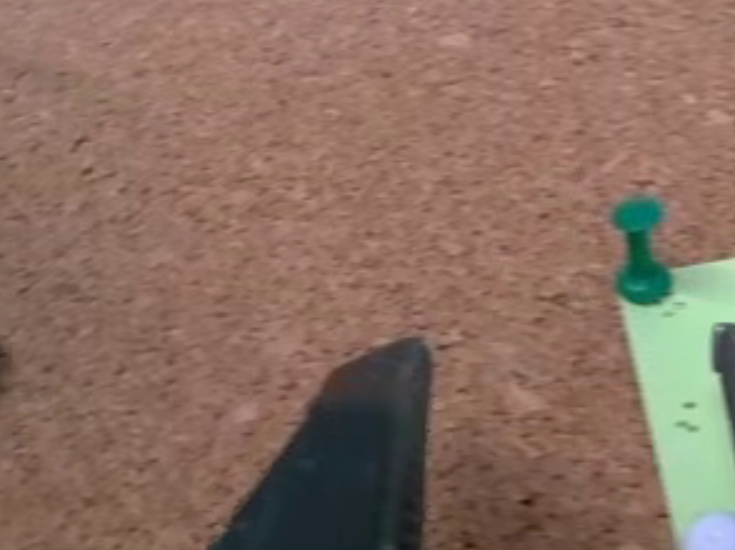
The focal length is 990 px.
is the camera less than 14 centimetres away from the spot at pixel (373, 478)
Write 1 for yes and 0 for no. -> 1
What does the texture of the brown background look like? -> Speckled and grainy, like cork.
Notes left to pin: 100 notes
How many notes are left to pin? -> There are 100 notes left to pin.
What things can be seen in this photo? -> A green pushpin, a light green piece of paper, a brown cork surface and dark gripper fingers are in view.
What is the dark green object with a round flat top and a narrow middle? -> A pushpin.
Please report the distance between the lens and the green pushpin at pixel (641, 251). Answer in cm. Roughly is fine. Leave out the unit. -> 12
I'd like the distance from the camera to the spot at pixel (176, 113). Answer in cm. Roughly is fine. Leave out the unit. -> 18
